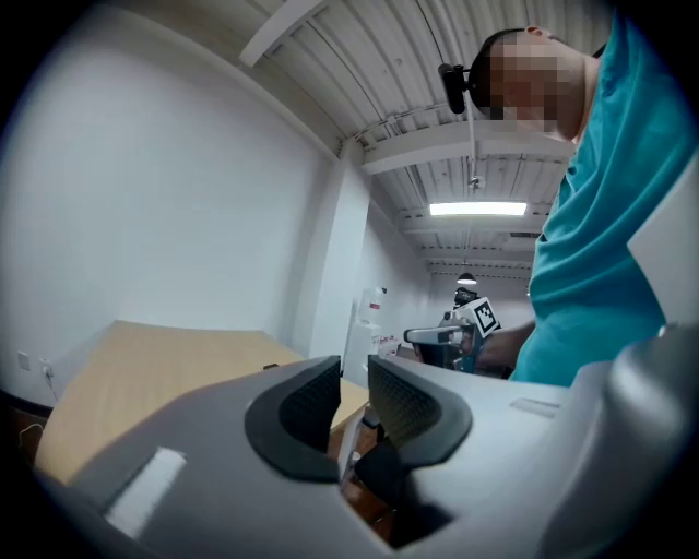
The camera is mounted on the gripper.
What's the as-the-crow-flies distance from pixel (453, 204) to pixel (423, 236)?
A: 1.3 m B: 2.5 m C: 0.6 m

B

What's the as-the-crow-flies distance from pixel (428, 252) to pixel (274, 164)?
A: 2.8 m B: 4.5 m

B

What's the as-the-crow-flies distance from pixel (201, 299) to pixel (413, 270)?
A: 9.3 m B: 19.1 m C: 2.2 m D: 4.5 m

D

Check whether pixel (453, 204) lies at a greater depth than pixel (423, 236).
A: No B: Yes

A

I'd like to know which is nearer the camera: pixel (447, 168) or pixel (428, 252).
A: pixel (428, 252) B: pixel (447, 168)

B

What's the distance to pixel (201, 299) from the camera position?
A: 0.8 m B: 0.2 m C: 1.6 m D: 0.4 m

A

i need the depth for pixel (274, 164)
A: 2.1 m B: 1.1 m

B

